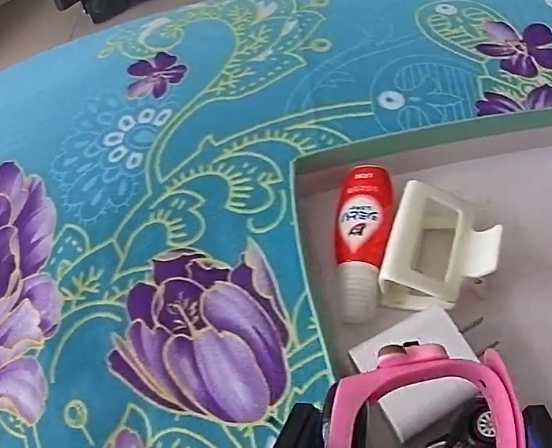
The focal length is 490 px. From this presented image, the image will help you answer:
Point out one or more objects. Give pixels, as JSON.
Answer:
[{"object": "pink watch band", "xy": [505, 440]}]

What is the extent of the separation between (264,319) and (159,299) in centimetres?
5.6

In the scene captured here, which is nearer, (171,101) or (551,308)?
(551,308)

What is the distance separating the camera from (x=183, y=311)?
232 millimetres

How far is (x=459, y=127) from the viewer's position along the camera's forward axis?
8.95 inches

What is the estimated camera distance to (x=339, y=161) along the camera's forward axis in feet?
0.766

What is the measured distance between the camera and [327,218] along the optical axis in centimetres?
23.6

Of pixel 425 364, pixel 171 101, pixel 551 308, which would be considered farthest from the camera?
pixel 171 101

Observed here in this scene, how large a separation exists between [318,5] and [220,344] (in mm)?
242

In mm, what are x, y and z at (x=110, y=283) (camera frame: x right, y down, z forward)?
(-88, 28, 245)

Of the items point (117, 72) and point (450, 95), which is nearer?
point (450, 95)

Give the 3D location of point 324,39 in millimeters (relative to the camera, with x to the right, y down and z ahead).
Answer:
(26, -123, 307)

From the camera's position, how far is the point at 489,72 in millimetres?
277

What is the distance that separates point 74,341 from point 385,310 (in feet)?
0.519

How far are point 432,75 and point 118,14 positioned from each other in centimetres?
111.9

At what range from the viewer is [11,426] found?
0.215 m

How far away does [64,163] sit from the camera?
0.958ft

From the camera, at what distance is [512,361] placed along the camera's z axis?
18.6 cm
